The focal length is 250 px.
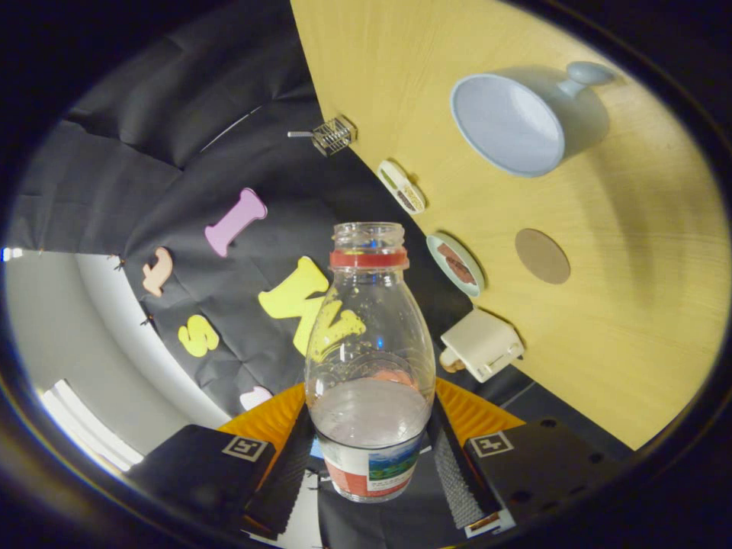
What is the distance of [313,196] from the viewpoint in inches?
31.74

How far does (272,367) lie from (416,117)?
41.67 inches

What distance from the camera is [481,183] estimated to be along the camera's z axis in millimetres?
312

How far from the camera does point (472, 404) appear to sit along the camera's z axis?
9.7 cm

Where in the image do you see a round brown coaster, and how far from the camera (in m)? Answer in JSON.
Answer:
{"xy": [542, 257], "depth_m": 0.300}

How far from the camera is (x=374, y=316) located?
9.6 cm

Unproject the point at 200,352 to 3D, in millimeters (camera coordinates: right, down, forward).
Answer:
(-803, 424, 963)

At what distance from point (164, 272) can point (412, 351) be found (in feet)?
4.24

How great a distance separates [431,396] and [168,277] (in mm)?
1280

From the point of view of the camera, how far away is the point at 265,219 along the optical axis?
0.83 meters

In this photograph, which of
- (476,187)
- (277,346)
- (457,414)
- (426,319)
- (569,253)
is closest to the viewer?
(457,414)

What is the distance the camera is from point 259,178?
81.7 centimetres

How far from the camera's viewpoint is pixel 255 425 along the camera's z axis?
8.3 cm

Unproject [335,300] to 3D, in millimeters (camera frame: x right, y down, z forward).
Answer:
(-13, 12, 102)

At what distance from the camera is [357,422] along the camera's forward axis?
87mm

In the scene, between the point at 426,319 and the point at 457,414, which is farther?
the point at 426,319

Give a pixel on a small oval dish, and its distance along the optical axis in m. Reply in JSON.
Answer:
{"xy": [401, 186], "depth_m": 0.577}

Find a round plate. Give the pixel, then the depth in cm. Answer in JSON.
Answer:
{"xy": [455, 264], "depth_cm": 59.1}

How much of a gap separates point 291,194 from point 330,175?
6.08 inches

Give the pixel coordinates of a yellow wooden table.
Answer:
(635, 306)

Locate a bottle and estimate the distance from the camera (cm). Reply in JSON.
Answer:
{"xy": [370, 359], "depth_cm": 9.2}

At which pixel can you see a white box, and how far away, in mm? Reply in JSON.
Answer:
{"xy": [482, 344], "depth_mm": 531}

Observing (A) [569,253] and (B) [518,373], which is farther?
(B) [518,373]
